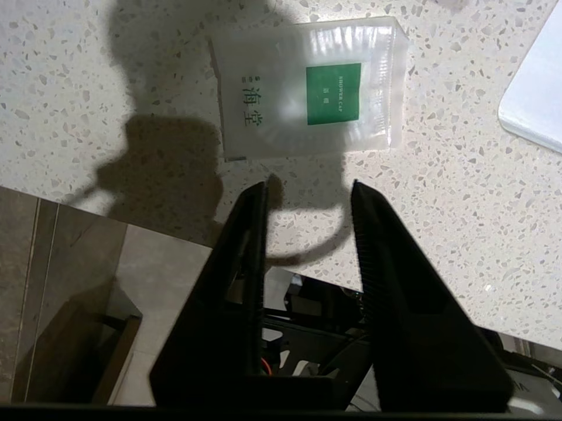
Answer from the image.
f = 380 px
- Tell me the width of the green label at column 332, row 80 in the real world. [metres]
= 0.027
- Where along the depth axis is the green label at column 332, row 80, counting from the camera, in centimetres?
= 19.4
